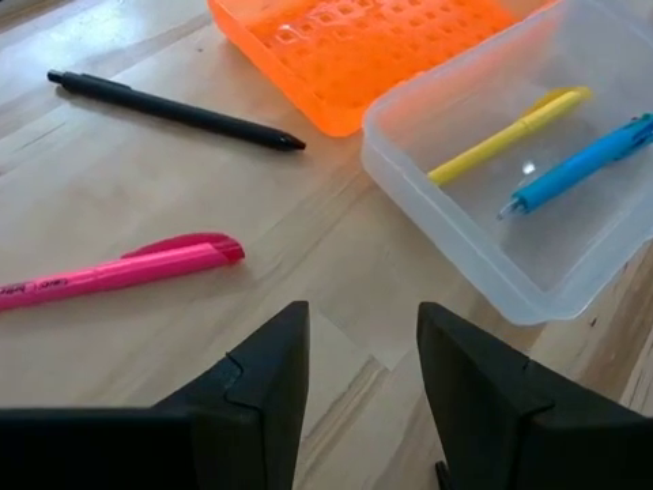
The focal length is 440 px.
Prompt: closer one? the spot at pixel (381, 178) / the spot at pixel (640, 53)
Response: The spot at pixel (381, 178).

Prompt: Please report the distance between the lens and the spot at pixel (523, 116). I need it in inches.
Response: 10.7 inches.

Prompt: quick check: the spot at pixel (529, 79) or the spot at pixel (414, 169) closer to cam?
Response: The spot at pixel (414, 169).

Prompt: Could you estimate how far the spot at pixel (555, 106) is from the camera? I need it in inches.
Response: 10.7 inches.

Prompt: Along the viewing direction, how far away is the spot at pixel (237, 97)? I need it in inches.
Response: 10.1 inches.

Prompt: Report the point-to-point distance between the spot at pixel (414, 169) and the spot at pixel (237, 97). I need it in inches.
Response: 4.6 inches.

